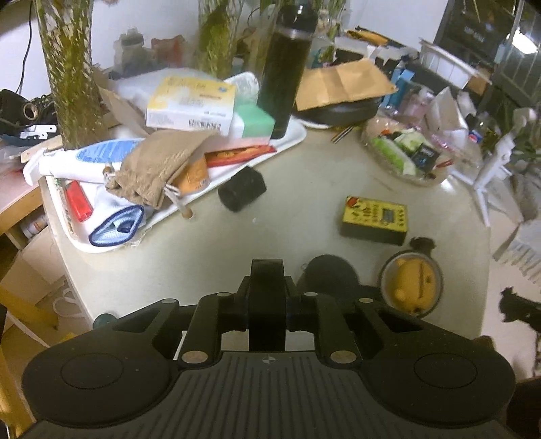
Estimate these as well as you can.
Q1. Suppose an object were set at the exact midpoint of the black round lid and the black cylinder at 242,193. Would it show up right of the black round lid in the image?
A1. no

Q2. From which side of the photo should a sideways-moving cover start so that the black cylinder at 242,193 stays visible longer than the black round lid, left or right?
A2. right

